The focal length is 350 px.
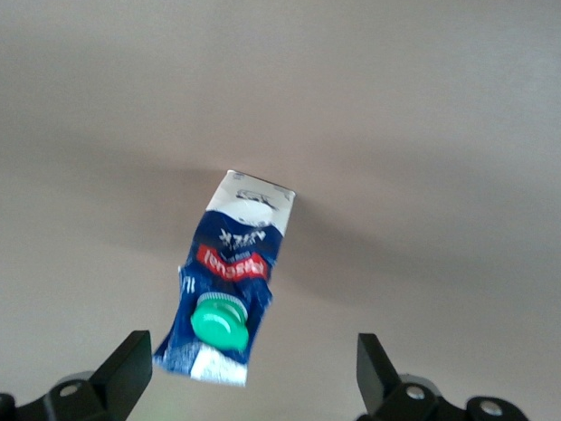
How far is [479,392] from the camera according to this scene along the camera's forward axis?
471 millimetres

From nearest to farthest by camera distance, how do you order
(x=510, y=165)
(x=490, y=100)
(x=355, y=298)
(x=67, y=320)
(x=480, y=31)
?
1. (x=480, y=31)
2. (x=490, y=100)
3. (x=510, y=165)
4. (x=355, y=298)
5. (x=67, y=320)

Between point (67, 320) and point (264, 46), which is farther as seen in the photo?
point (67, 320)

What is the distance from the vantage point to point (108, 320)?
1.532ft

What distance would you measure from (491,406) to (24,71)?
438 mm

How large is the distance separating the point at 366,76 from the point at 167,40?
185mm

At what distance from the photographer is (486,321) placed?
1.385 feet

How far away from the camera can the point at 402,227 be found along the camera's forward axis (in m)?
0.379

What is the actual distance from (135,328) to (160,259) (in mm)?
123

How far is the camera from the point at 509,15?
29.3cm

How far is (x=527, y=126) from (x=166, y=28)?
346mm

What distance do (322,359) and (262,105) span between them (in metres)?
0.336

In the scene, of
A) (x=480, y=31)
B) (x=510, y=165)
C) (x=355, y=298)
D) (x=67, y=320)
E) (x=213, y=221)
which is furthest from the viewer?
(x=67, y=320)

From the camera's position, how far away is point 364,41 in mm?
309

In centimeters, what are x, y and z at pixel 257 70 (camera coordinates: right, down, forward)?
(-2.1, -13.0, 32.5)

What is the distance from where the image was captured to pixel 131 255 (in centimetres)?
42.0

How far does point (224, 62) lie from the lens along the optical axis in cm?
32.5

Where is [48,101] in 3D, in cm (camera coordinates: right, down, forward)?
(-23.4, -11.0, 35.2)

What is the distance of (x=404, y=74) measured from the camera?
318mm

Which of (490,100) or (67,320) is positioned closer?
(490,100)

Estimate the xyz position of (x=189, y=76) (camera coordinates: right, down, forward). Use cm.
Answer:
(-8.6, -12.7, 33.2)

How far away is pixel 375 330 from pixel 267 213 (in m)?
0.251

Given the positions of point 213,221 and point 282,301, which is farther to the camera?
point 282,301
